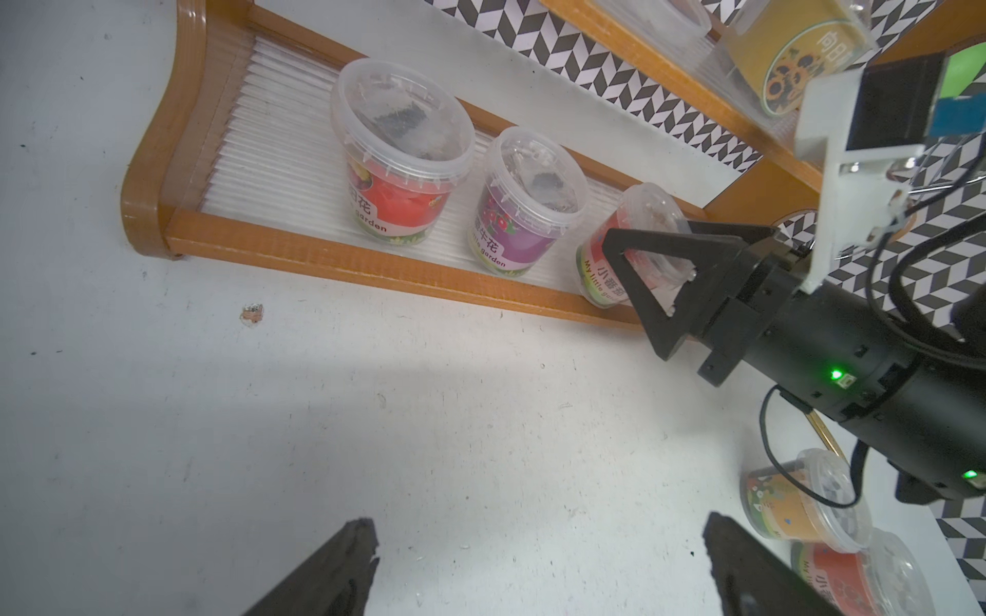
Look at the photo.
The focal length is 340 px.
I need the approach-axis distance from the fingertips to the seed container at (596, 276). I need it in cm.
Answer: 18.7 centimeters.
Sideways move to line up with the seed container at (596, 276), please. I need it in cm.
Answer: 5.6 centimeters right.
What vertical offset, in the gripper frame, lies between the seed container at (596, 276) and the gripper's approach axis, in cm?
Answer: 0.5 centimeters up.
